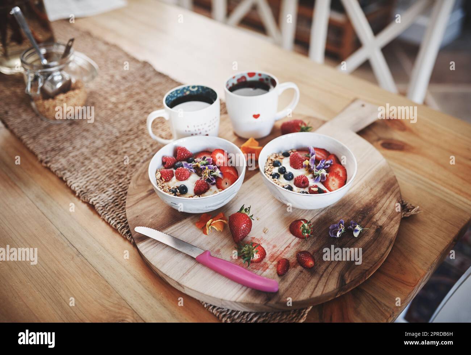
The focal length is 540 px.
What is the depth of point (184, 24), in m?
1.309
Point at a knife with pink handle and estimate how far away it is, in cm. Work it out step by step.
Location: (213, 262)
Opposite edges: (137, 226), (277, 290)
Size in pixels = sqrt((277 - 137)**2 + (290 - 226)**2) = 154 px
True size ~ 19.2 cm
Depth = focal length * true size / size in pixels = 540 * 19.2 / 154 = 67.3 cm
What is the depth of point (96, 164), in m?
0.881
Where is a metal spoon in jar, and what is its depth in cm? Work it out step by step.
Location: (56, 77)
Opposite edges: (15, 6), (61, 92)
Size in pixels = sqrt((61 - 15)**2 + (92 - 6)**2) = 98 px
True size ~ 16.9 cm
Depth = focal length * true size / size in pixels = 540 * 16.9 / 98 = 93.1 cm
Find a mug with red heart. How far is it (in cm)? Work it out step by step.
Location: (256, 102)
Opposite edges: (230, 121), (293, 82)
Size in pixels = sqrt((293 - 230)**2 + (121 - 82)**2) = 74 px
True size ~ 11.6 cm
Depth = focal length * true size / size in pixels = 540 * 11.6 / 74 = 84.6 cm
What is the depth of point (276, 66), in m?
1.132
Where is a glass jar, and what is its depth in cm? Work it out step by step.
Location: (51, 68)
Opposite edges: (51, 44), (63, 121)
Size in pixels = sqrt((63 - 51)**2 + (121 - 44)**2) = 78 px
True size ~ 13.9 cm
Depth = focal length * true size / size in pixels = 540 * 13.9 / 78 = 96.2 cm
